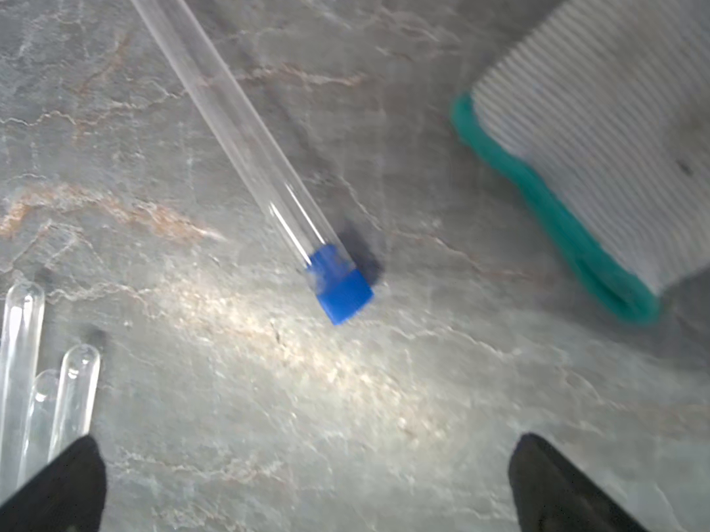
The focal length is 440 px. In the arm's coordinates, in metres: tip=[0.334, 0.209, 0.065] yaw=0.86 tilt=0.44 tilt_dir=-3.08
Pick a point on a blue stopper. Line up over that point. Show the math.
Blue stopper: pixel (343, 292)
Where the gripper would land: (358, 353)
Error right in the picture: about -0.003 m
Error up in the picture: about 0.023 m
Picture right, in the arm's axes = (cos(yaw), sin(yaw)) = (cos(0.86), sin(0.86)) = (0.652, 0.758)
Picture up, in the arm's axes = (-sin(yaw), cos(yaw)) = (-0.758, 0.652)
Move = error right * picture right + error up * picture up = -0.003 * (0.652, 0.758) + 0.023 * (-0.758, 0.652) = (-0.019, 0.013) m
Goal = tip + move = (0.334, 0.209) + (-0.019, 0.013) = (0.315, 0.222) m
Distance to move = sqrt((-0.019)^2 + 0.013^2) = 0.023 m
Already lined up (within 0.02 m)? 0.023 >= 0.02, so no
